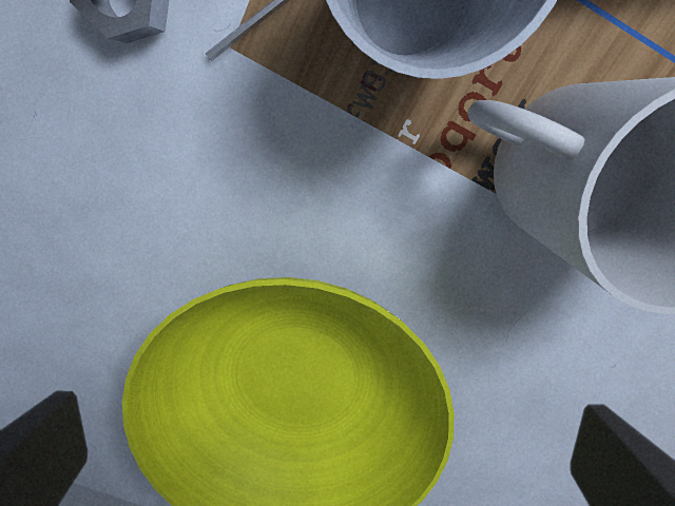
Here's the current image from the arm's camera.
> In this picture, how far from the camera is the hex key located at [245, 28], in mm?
227
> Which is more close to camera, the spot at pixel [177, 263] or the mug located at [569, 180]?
mug located at [569, 180]
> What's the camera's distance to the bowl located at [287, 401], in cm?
30.4
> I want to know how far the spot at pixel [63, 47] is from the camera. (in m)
0.236
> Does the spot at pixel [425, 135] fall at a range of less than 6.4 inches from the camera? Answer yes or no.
no
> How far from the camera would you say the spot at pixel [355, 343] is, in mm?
286
